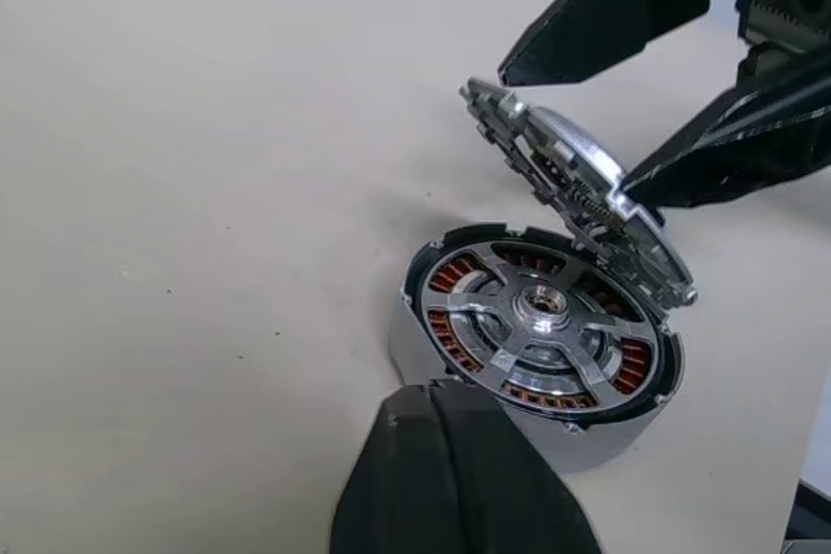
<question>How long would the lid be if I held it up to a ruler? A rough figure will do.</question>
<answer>3 inches.</answer>
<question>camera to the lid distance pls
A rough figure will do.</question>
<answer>6 inches.</answer>
